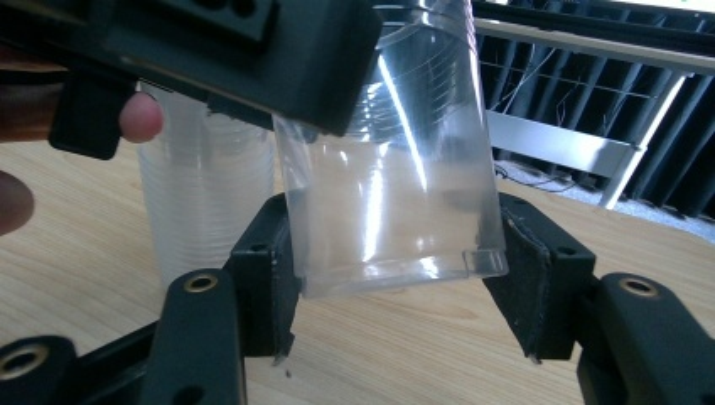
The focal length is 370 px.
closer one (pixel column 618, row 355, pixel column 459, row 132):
pixel column 618, row 355
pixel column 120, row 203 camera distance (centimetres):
30
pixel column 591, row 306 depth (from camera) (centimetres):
7
